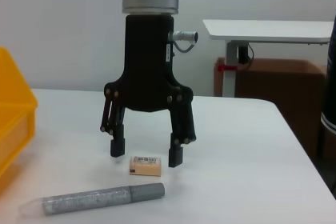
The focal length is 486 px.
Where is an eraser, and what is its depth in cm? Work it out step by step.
Pixel: (145, 165)
Opposite edges: (130, 165), (161, 167)
Span in the image = √((161 - 130)² + (167 - 165)²) = 31 px
Physical span ≈ 3.1 cm
Distance from the camera = focal length · physical span / span in the image = 486 · 3.1 / 31 = 48.6 cm
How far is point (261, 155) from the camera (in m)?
0.540
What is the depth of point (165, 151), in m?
0.551
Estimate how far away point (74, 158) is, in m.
0.532
